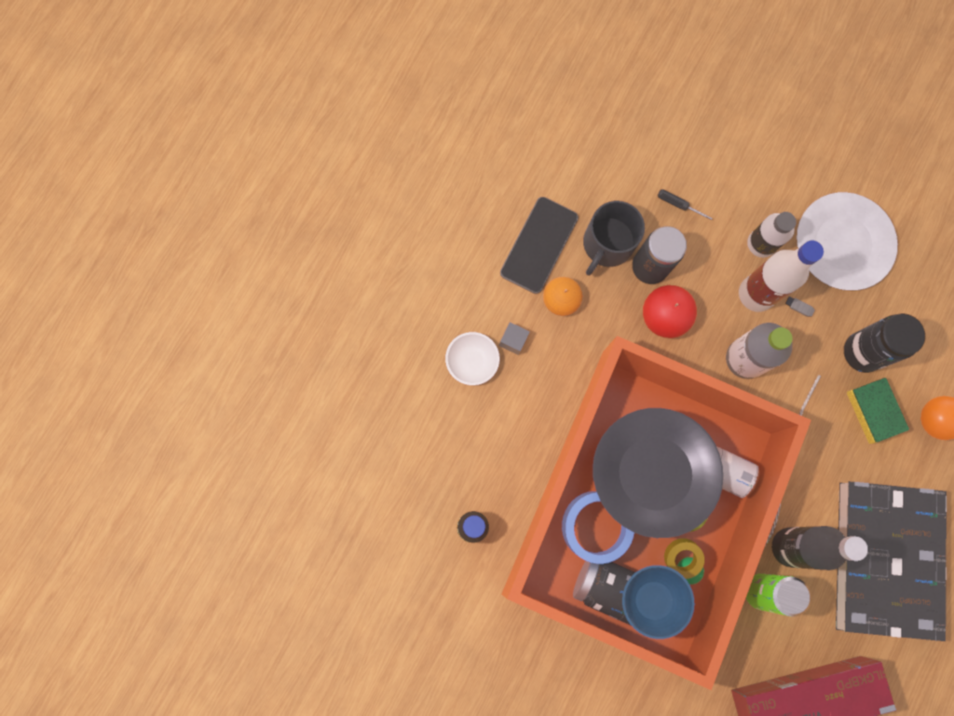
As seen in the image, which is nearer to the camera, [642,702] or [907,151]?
[642,702]

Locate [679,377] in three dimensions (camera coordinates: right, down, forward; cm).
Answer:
(29.3, 2.8, 140.7)

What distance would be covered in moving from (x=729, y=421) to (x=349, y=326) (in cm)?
60.3

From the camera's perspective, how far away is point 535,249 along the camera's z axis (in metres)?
1.53

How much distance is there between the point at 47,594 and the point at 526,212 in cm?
91.9

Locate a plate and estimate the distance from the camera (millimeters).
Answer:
(849, 240), 1557 millimeters

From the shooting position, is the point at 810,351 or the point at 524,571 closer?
the point at 524,571

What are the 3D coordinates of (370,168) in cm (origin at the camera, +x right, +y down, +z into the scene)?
(-17.0, -30.3, 155.1)

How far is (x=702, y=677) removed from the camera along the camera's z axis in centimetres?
131.1

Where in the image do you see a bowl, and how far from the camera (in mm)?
[658,601], 1365 mm

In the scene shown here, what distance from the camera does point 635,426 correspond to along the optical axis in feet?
4.58

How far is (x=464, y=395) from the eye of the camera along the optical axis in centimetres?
149.0

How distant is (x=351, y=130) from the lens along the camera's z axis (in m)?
1.56

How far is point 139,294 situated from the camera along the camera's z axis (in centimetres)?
149.8

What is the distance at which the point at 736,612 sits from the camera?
132.9 cm

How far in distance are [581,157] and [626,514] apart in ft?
1.91

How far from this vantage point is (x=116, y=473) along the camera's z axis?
144.7 cm

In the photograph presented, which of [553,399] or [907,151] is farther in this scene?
[907,151]

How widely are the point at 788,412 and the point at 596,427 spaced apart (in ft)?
0.92
